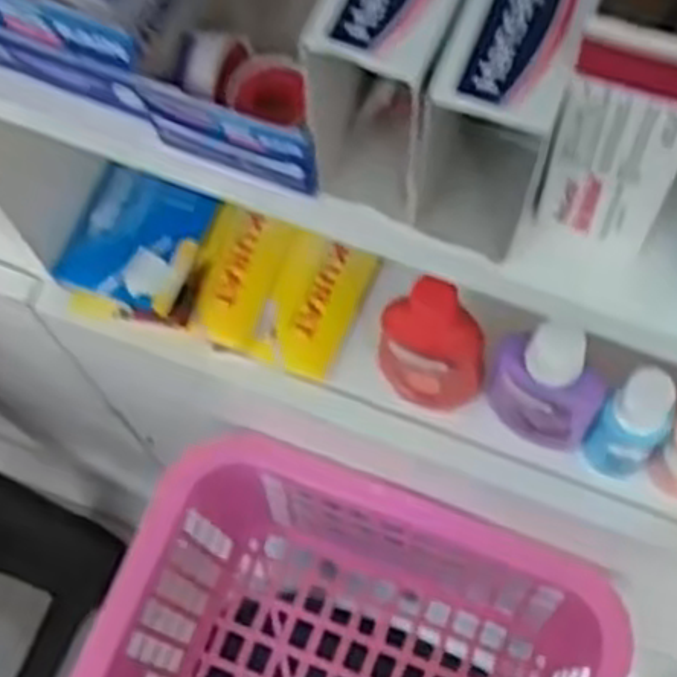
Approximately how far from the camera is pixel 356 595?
81.2 cm

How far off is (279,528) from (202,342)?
0.239 m

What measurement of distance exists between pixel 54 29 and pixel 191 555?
0.454 meters

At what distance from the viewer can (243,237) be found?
25.90 inches

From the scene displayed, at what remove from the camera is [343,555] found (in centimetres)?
81.6

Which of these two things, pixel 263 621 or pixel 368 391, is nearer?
pixel 368 391

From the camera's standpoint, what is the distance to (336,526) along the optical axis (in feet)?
2.694

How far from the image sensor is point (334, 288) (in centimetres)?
64.9

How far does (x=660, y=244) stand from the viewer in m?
0.422

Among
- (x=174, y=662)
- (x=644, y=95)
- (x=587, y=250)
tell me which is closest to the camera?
(x=644, y=95)

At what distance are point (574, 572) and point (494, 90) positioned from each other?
39.7 cm

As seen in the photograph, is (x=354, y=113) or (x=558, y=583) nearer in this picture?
(x=354, y=113)

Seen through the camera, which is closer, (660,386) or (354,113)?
(354,113)

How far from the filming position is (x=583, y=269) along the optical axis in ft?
1.436

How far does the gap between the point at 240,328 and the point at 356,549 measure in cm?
25.2

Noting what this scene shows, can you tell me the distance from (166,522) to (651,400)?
0.324 m

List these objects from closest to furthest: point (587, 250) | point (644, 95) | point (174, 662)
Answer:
point (644, 95) → point (587, 250) → point (174, 662)

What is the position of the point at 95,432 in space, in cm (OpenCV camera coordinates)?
(-20.1, 7.9, 92.4)

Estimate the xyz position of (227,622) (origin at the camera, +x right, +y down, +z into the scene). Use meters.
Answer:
(-0.082, 0.210, 0.806)

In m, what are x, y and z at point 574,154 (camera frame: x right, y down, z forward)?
(0.079, -0.061, 0.378)

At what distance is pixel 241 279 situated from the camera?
649 millimetres

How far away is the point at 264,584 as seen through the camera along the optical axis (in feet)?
2.677

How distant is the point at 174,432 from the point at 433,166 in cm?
50.4
